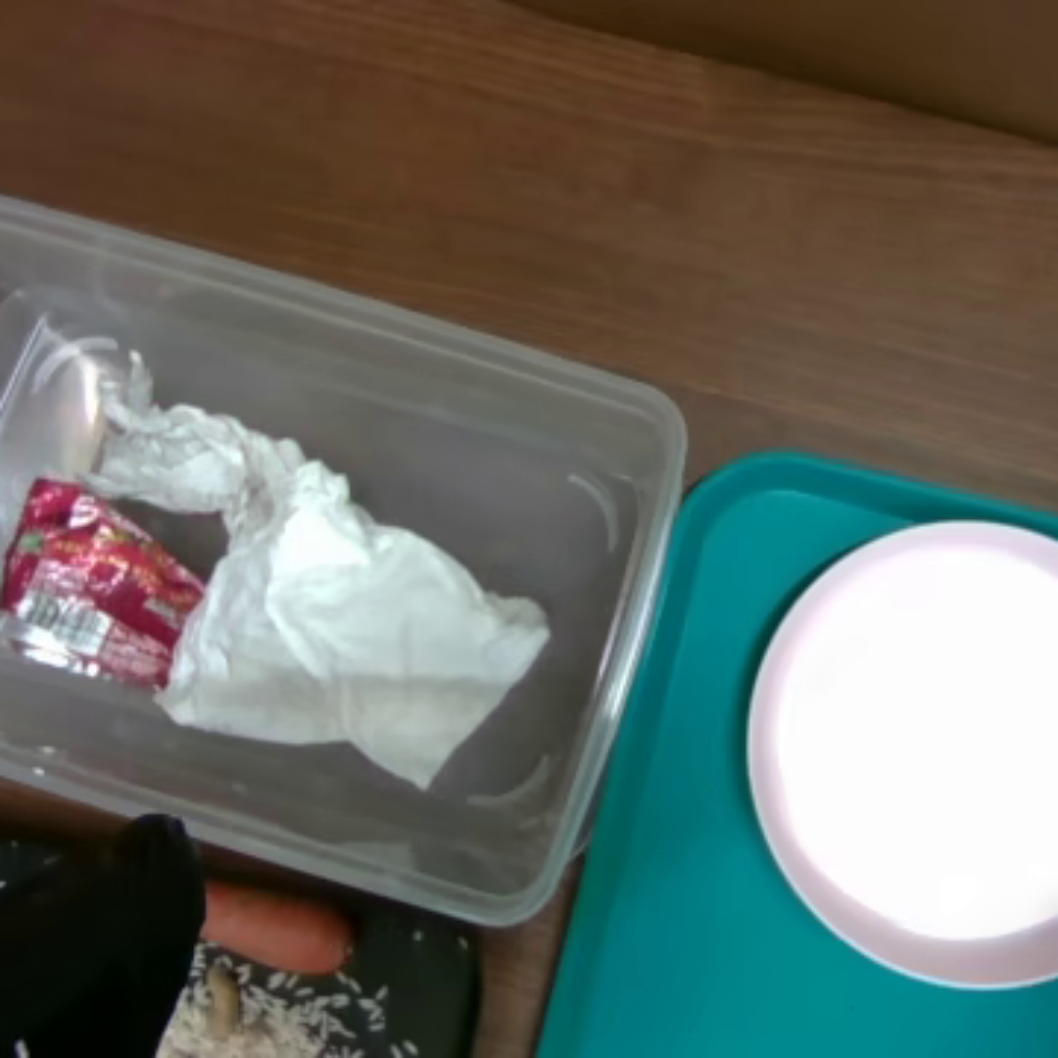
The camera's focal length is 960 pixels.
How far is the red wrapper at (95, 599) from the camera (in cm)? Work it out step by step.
Physical span ~ 6.7 cm
Edges: (71, 670), (125, 517)
Apparent span = sqrt((125 - 71)**2 + (670 - 517)**2) = 162 px
Depth = focal length * physical span / apparent span = 960 * 6.7 / 162 = 39.7 cm
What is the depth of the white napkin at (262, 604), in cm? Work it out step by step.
Physical span ~ 10.8 cm
Edges: (184, 722), (346, 480)
Apparent span = sqrt((346 - 184)**2 + (722 - 480)**2) = 291 px
Depth = focal length * physical span / apparent span = 960 * 10.8 / 291 = 35.6 cm
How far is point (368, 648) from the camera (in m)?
0.379
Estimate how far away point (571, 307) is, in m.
0.444
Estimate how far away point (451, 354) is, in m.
0.341
